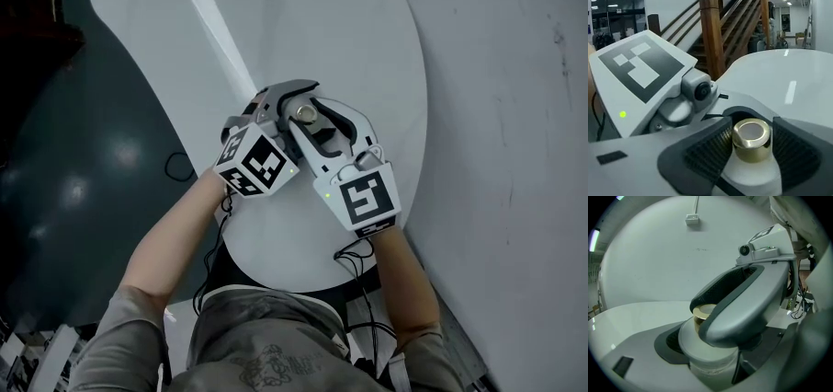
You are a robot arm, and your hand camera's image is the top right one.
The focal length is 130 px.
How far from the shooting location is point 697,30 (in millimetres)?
2844

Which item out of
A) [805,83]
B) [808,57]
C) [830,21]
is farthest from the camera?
[830,21]

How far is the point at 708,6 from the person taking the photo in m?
1.114

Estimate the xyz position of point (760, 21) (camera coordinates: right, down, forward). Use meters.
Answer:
(1.148, -1.822, 2.487)

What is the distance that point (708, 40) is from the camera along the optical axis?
1.325 metres

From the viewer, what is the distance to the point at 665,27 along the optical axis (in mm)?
2317

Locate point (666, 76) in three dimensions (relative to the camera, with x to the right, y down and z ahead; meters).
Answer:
(-0.038, -0.017, 0.113)

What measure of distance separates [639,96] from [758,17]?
9.781ft

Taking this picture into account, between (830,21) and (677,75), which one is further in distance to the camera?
(830,21)

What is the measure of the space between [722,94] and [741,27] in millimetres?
2011

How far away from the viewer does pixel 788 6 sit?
2592 millimetres

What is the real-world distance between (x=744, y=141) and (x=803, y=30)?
162.91 inches

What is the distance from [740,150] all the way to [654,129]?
0.234 feet

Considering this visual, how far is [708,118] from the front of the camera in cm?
14.0

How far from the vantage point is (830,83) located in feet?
0.915

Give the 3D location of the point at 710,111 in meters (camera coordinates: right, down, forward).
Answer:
(0.000, 0.014, 0.141)

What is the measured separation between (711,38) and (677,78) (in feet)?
4.341

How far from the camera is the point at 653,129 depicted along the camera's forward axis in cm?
10.8

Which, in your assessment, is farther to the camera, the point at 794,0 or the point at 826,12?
the point at 794,0

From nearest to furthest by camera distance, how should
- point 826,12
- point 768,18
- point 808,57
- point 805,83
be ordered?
point 805,83
point 808,57
point 826,12
point 768,18

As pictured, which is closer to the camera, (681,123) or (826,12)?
(681,123)

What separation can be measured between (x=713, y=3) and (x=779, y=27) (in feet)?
10.140

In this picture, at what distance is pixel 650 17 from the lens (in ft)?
6.477
